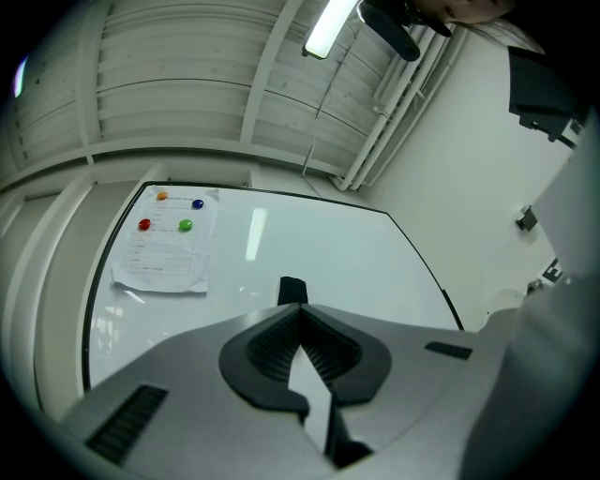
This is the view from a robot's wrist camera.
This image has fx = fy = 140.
<question>Depth check: which is nearer the camera, pixel (316, 303) or pixel (306, 114)?</question>
<answer>Pixel (316, 303)</answer>
<question>Which is the more faraway one, pixel (404, 267) or pixel (348, 133)?</question>
<answer>Pixel (348, 133)</answer>
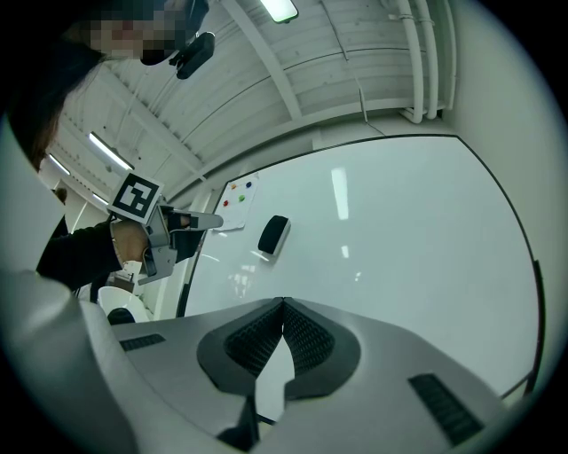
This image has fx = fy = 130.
<question>Depth check: which is nearer the camera, pixel (238, 135) or pixel (337, 201)?</question>
<answer>Pixel (337, 201)</answer>
<question>Which is the more faraway one, the eraser at pixel (272, 234) or pixel (209, 208)?</question>
<answer>Pixel (209, 208)</answer>
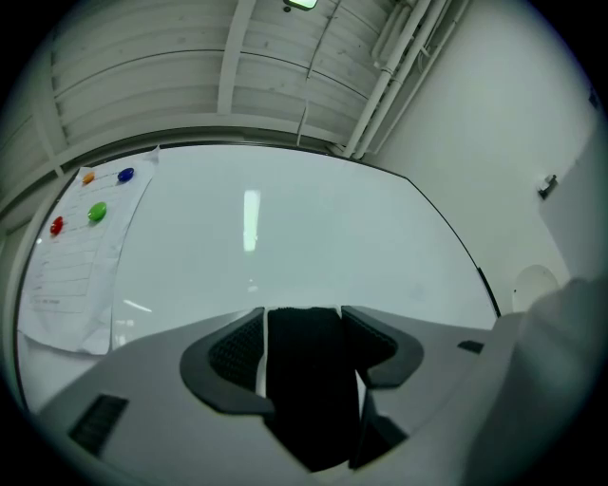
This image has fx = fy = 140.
<question>Depth check: which is nearer the camera, pixel (226, 252) or pixel (394, 261)?</question>
<answer>Pixel (226, 252)</answer>
<question>Which is the more faraway one, pixel (425, 293) or pixel (255, 146)?</question>
<answer>Pixel (255, 146)</answer>
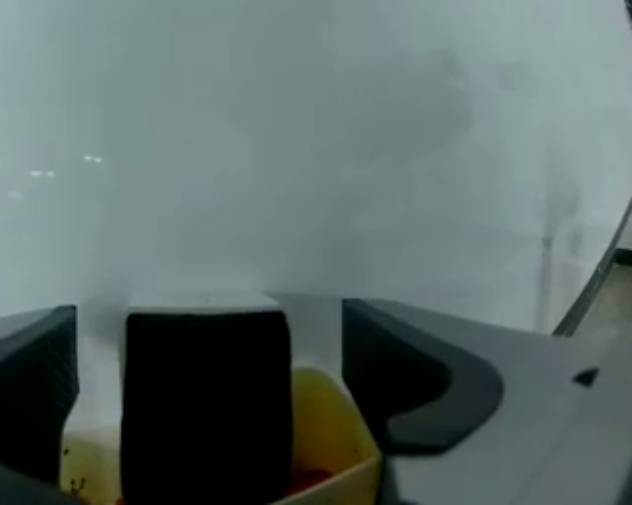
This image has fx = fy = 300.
<question>Depth check: which is nearer the camera, pixel (245, 124) or pixel (444, 283)?</question>
<answer>Pixel (245, 124)</answer>
<question>Which is the more faraway one, pixel (293, 102) or pixel (108, 124)?</question>
<answer>Pixel (293, 102)</answer>
